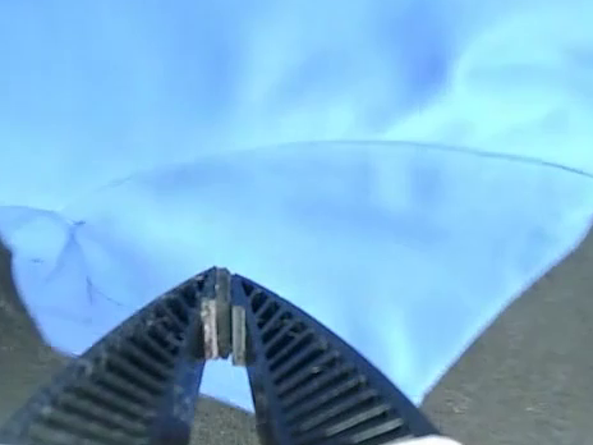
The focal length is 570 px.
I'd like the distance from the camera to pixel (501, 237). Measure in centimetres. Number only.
15.6
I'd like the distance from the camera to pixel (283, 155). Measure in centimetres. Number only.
14.6
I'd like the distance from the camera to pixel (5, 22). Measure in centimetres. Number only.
12.8
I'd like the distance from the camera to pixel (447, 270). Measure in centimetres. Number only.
16.1
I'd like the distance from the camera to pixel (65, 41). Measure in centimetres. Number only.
13.0
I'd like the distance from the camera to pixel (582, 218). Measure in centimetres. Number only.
15.2
